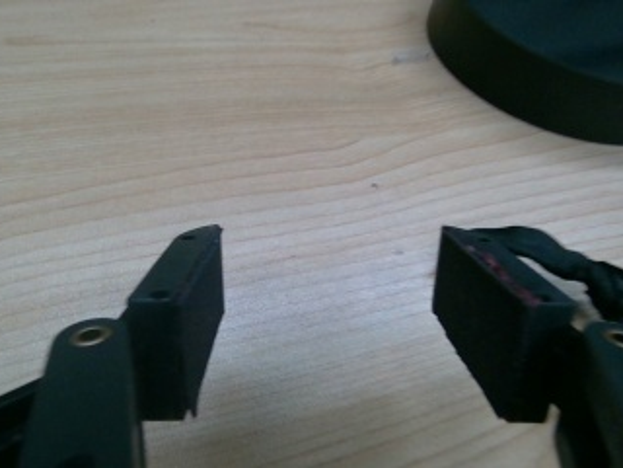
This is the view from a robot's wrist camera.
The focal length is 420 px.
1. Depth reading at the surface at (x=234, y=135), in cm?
Approximately 17.8 cm
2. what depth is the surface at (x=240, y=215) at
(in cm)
Approximately 15.5 cm
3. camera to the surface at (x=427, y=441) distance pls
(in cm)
Approximately 12.0 cm
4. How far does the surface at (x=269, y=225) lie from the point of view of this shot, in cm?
Approximately 15.5 cm
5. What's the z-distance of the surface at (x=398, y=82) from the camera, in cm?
Approximately 20.9 cm
